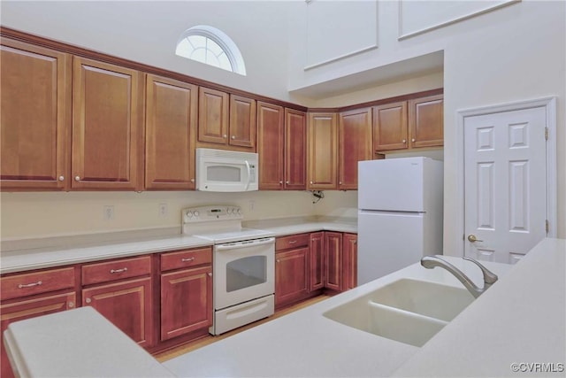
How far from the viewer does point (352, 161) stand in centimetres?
399

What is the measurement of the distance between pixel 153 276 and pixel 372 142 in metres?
2.69

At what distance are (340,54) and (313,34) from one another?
550 millimetres

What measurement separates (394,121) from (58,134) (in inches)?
122

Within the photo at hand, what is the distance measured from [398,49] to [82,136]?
9.76 ft

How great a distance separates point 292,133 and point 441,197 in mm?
1765

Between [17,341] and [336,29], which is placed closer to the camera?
[17,341]

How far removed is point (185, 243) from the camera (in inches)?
108

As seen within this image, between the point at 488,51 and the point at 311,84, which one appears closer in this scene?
the point at 488,51

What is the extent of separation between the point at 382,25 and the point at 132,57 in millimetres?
2518

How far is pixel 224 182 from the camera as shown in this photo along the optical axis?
10.6ft

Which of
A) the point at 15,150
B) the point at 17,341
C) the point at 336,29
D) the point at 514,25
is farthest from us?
the point at 336,29

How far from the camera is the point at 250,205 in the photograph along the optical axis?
3.92 m

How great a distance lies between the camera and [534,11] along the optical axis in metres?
2.58

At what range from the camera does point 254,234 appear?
10.5 ft

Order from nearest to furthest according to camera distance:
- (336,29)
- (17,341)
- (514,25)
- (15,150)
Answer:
(17,341) → (15,150) → (514,25) → (336,29)

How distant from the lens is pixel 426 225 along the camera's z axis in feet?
9.95

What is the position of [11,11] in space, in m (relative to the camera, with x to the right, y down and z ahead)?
(-1.96, -1.28, 2.40)

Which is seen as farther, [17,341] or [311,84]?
[311,84]

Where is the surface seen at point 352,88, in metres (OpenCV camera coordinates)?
(0.88, -1.27, 4.24)

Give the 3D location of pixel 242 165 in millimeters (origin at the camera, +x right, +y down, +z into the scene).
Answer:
(-408, -242, 3369)

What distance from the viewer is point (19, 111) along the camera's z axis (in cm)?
213

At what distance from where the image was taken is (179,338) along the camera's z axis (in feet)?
8.96
